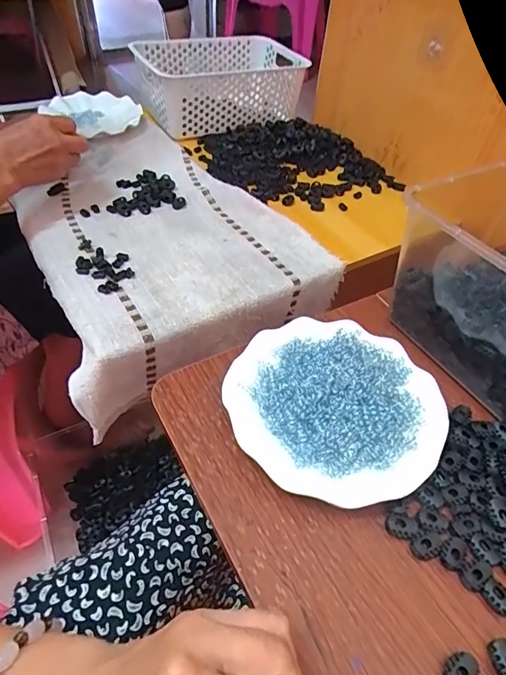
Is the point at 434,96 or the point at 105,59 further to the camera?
the point at 105,59

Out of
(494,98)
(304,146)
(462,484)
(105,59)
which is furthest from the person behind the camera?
(105,59)

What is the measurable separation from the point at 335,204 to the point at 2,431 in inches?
24.48

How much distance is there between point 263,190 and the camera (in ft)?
2.248

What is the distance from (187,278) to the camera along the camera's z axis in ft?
1.759

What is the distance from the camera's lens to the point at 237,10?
2.157 meters

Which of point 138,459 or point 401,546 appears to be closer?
point 401,546

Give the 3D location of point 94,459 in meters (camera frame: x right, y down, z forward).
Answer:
(-0.318, 0.243, 0.852)

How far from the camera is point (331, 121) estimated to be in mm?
841

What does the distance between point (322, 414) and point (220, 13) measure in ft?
8.460

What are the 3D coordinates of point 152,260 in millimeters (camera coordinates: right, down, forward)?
(-128, -98, 546)

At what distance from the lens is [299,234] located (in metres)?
0.607

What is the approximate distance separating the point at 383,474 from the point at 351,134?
66.9 centimetres

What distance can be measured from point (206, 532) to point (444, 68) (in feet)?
2.256

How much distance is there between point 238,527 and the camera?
0.318 meters

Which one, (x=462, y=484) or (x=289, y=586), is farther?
(x=462, y=484)

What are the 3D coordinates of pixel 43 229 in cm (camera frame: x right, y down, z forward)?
(-28.9, -14.9, 58.8)

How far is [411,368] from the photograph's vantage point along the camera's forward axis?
1.326 feet

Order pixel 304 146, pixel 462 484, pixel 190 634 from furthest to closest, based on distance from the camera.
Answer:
pixel 304 146 > pixel 462 484 > pixel 190 634

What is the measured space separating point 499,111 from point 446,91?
9.0cm

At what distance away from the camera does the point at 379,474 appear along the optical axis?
0.336 meters

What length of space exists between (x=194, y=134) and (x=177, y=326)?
0.472 metres

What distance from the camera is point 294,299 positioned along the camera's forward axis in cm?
56.4
